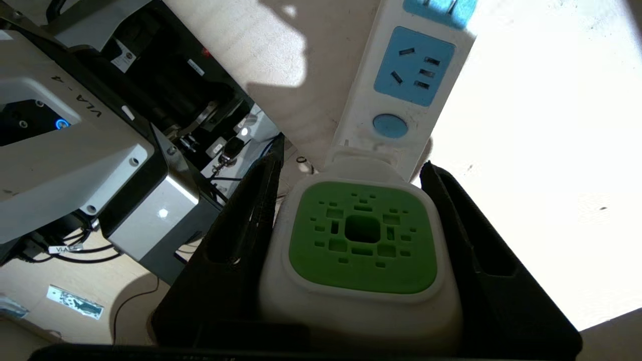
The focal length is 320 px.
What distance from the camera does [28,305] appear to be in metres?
1.543

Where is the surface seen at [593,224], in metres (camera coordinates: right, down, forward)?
(0.199, 0.032, 0.234)

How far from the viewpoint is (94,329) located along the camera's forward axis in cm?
156.5

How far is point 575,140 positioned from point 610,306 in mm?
153

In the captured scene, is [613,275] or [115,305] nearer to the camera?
[613,275]

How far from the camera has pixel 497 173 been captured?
8.86 inches

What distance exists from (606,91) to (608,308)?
18.1 cm

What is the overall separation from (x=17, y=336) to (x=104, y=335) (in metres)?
0.422

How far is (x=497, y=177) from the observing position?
0.227 meters

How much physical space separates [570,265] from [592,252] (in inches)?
0.70

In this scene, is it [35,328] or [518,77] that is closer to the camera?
[518,77]

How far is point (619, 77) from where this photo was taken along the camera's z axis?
0.195 metres

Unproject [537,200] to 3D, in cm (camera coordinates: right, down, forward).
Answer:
(15.5, 1.4, 23.1)

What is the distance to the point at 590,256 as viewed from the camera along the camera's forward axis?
0.244m

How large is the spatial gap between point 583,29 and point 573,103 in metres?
0.043

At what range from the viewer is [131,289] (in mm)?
1445

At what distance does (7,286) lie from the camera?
150.9 cm

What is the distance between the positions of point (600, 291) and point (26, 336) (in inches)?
89.34

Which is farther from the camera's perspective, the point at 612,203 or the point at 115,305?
the point at 115,305

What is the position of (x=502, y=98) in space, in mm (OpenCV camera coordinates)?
(115, -53, 205)

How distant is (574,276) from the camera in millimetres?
252
